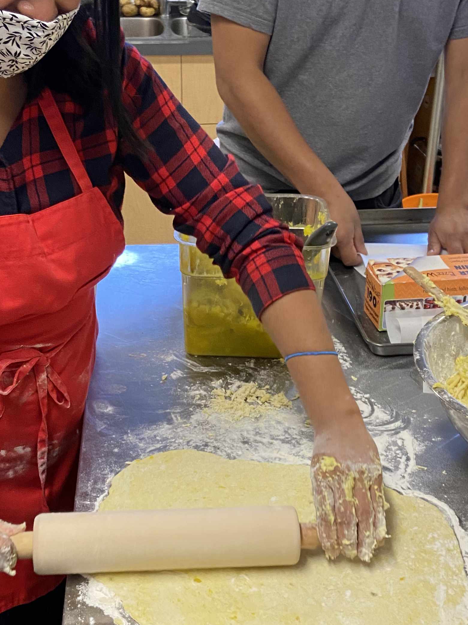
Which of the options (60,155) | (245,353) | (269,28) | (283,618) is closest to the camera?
(283,618)

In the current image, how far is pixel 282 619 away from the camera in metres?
0.90

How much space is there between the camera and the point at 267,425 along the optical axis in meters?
1.24

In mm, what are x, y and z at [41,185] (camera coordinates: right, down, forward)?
(-257, -168, 1082)

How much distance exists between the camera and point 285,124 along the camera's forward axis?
176 centimetres

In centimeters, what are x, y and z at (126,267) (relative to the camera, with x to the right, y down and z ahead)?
(-23, -10, 176)

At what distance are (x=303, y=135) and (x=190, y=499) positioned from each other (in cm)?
110

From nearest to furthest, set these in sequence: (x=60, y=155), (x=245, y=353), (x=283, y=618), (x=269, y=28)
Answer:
1. (x=283, y=618)
2. (x=60, y=155)
3. (x=245, y=353)
4. (x=269, y=28)

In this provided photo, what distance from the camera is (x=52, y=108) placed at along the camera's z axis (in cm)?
110

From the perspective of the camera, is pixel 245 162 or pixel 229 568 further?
pixel 245 162

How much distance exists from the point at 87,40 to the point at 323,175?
0.71m

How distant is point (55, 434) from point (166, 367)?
0.81 ft

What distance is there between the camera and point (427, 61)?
1.91 metres

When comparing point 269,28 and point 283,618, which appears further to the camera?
point 269,28

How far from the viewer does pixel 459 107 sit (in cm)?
200

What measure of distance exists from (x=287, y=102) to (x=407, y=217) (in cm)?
38

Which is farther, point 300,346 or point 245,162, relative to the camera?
point 245,162

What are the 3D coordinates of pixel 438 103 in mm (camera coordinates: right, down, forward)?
(777, -793, 3179)

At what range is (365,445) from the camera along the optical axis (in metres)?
1.09

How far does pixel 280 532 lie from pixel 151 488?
221 millimetres

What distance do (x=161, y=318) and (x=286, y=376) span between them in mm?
306

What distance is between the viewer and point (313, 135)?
1913 millimetres

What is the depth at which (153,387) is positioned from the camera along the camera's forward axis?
1315 mm
